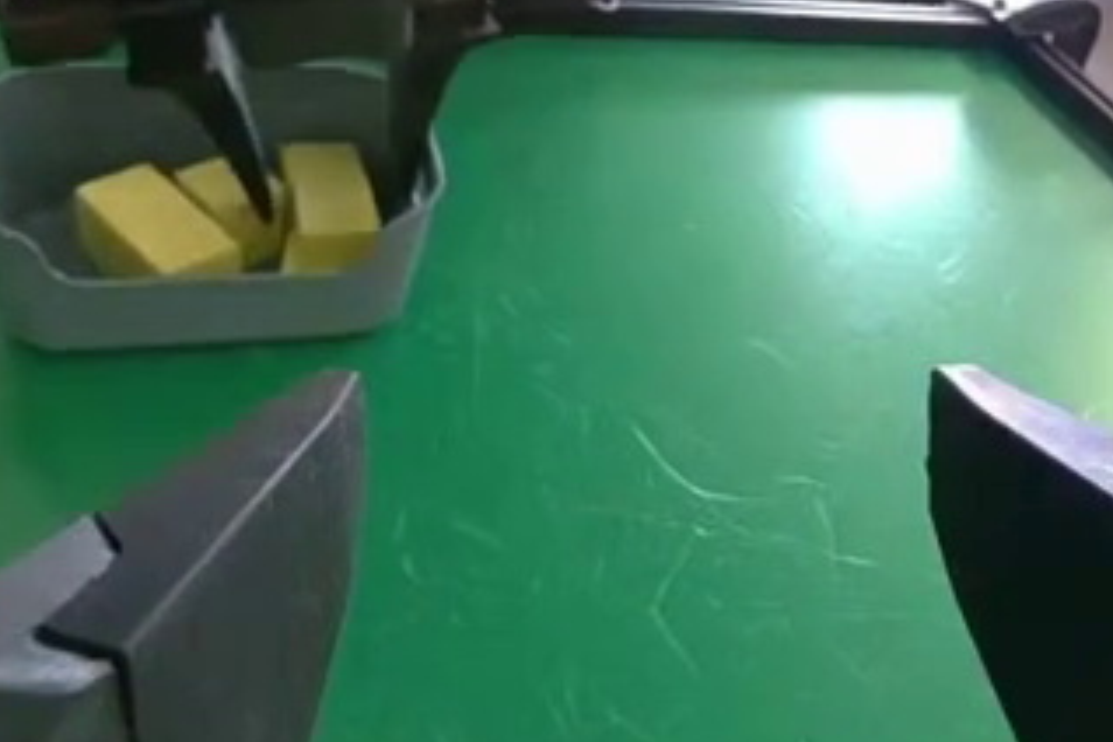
To reach the horizontal middle of the picture, the yellow block @ (145, 229) must slide right.
In the camera's frame, moving the grey bin @ (61, 124) to where the yellow block @ (145, 229) is takes 4.0 cm right, 3.8 cm down and 2.6 cm back.
